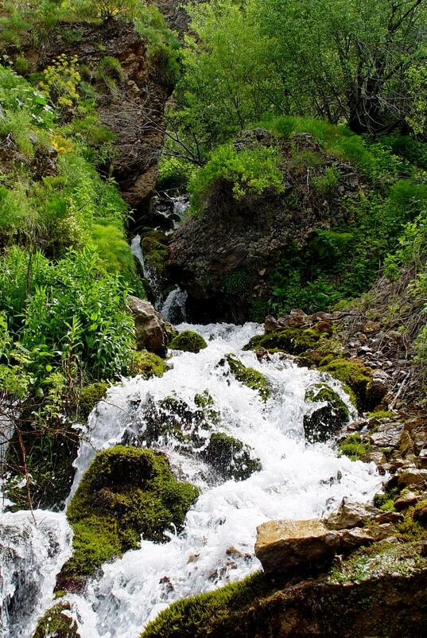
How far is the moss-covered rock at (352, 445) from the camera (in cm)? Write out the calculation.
Opposite edges: (338, 447), (371, 447)
Actual size ≈ 32.3 cm
Size in pixels = 371 − 338 = 33 px
Focal length ≈ 460 px
Depth = focal length × actual size ÷ size in pixels = 460 × 32.3 ÷ 33 = 450.2 cm
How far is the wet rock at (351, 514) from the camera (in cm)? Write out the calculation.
Opposite edges: (324, 519), (379, 512)
Actual size ≈ 35.7 cm
Size in pixels = √((379 − 324)² + (519 − 512)²) = 55 px
Depth = focal length × actual size ÷ size in pixels = 460 × 35.7 ÷ 55 = 298.6 cm
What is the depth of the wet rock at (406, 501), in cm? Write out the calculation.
Opposite edges: (393, 507), (419, 494)
Actual size ≈ 18.7 cm
Size in pixels = √((419 − 393)² + (507 − 494)²) = 29 px
Depth = focal length × actual size ÷ size in pixels = 460 × 18.7 ÷ 29 = 296.6 cm
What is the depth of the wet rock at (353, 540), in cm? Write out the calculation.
Opposite edges: (339, 544), (373, 538)
Actual size ≈ 19.9 cm
Size in pixels = √((373 − 339)² + (544 − 538)²) = 35 px
Depth = focal length × actual size ÷ size in pixels = 460 × 19.9 ÷ 35 = 261.5 cm
